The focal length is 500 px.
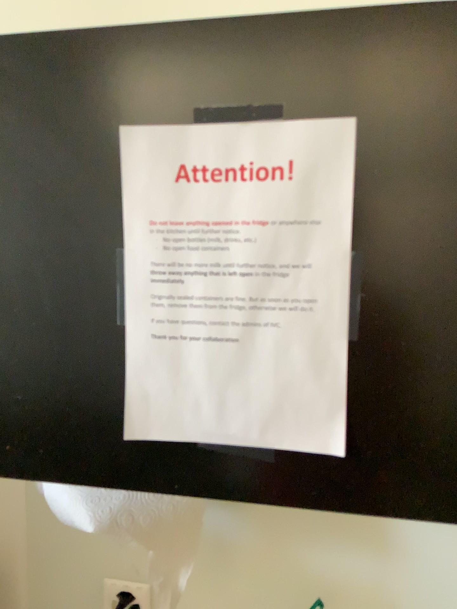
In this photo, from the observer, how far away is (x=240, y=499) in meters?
0.50

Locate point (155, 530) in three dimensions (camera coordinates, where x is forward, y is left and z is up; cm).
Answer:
(69, 10, -32)

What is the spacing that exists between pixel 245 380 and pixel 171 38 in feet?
1.05

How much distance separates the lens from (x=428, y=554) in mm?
801

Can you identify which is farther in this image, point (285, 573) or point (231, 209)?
point (285, 573)

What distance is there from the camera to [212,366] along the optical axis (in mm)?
476

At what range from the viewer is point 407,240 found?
43cm

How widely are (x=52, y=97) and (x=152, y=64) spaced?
0.10 metres

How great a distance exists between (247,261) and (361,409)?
0.56 feet

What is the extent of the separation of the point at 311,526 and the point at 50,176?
2.24 feet

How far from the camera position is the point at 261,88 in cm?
44

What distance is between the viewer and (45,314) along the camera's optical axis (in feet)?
1.65

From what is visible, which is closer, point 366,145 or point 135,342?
point 366,145

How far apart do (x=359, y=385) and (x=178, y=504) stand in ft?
1.26

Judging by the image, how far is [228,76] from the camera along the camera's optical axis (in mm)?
446

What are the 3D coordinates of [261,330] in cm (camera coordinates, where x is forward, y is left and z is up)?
(46, -3, -3)

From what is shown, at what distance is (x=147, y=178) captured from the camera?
467mm

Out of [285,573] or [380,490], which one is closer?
[380,490]

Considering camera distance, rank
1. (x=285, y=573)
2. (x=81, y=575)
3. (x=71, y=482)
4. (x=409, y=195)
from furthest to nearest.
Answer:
1. (x=81, y=575)
2. (x=285, y=573)
3. (x=71, y=482)
4. (x=409, y=195)

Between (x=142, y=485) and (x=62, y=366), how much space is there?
0.14 metres

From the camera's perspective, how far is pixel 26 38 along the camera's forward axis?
0.48 meters

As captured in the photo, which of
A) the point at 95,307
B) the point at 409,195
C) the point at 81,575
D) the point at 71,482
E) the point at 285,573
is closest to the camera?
the point at 409,195

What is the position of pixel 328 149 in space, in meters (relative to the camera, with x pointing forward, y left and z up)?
(0.44, -0.09, 0.13)
